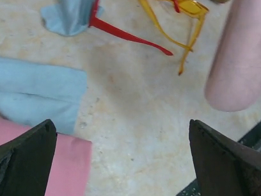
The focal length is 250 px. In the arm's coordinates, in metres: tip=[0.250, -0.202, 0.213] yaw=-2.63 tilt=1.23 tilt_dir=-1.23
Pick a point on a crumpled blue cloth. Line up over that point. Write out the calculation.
Crumpled blue cloth: at (65, 4)
Where the gripper would land: (61, 151)
Gap right in the image ≈ -0.011 m
Gap up in the image ≈ 0.206 m
Image right, in the arm's axes = (cos(yaw), sin(yaw)) = (cos(-2.63), sin(-2.63)) = (-0.872, -0.490)
Image up, in the arm's axes = (-sin(yaw), cos(yaw)) = (0.490, -0.872)
Move = gap right * image right + gap up * image up = -0.011 * (-0.872, -0.490) + 0.206 * (0.490, -0.872) = (0.111, -0.174) m
Target = tip + move = (0.250, -0.202) + (0.111, -0.174) = (0.361, -0.376) m
Length of the move = sqrt(0.111^2 + (-0.174)^2) = 0.206 m
Lined up before moving (within 0.02 m)? 0.206 >= 0.02, so no
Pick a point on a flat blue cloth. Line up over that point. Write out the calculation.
Flat blue cloth: at (31, 91)
Where the gripper would land: (61, 151)
Gap right in the image ≈ -0.041 m
Gap up in the image ≈ 0.076 m
Image right, in the arm's axes = (cos(yaw), sin(yaw)) = (cos(-2.63), sin(-2.63)) = (-0.872, -0.490)
Image up, in the arm's axes = (-sin(yaw), cos(yaw)) = (0.490, -0.872)
Move = gap right * image right + gap up * image up = -0.041 * (-0.872, -0.490) + 0.076 * (0.490, -0.872) = (0.073, -0.046) m
Target = tip + move = (0.250, -0.202) + (0.073, -0.046) = (0.323, -0.248) m
Length of the move = sqrt(0.073^2 + (-0.046)^2) = 0.086 m
Lined up before moving (within 0.02 m)? 0.086 >= 0.02, so no
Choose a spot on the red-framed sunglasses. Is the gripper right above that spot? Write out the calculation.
Red-framed sunglasses: at (130, 38)
Where the gripper would land: (61, 151)
Gap right in the image ≈ 0.087 m
Gap up in the image ≈ 0.167 m
Image right, in the arm's axes = (cos(yaw), sin(yaw)) = (cos(-2.63), sin(-2.63)) = (-0.872, -0.490)
Image up, in the arm's axes = (-sin(yaw), cos(yaw)) = (0.490, -0.872)
Move = gap right * image right + gap up * image up = 0.087 * (-0.872, -0.490) + 0.167 * (0.490, -0.872) = (0.006, -0.188) m
Target = tip + move = (0.250, -0.202) + (0.006, -0.188) = (0.256, -0.390) m
Length of the move = sqrt(0.006^2 + (-0.188)^2) = 0.188 m
Lined up (within 0.02 m)? 0.188 >= 0.02, so no
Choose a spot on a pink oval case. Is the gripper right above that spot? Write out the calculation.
Pink oval case: at (255, 43)
Where the gripper would land: (61, 151)
Gap right in the image ≈ 0.144 m
Gap up in the image ≈ 0.093 m
Image right, in the arm's axes = (cos(yaw), sin(yaw)) = (cos(-2.63), sin(-2.63)) = (-0.872, -0.490)
Image up, in the arm's axes = (-sin(yaw), cos(yaw)) = (0.490, -0.872)
Move = gap right * image right + gap up * image up = 0.144 * (-0.872, -0.490) + 0.093 * (0.490, -0.872) = (-0.080, -0.152) m
Target = tip + move = (0.250, -0.202) + (-0.080, -0.152) = (0.170, -0.354) m
Length of the move = sqrt((-0.080)^2 + (-0.152)^2) = 0.172 m
Lined up (within 0.02 m)? 0.172 >= 0.02, so no
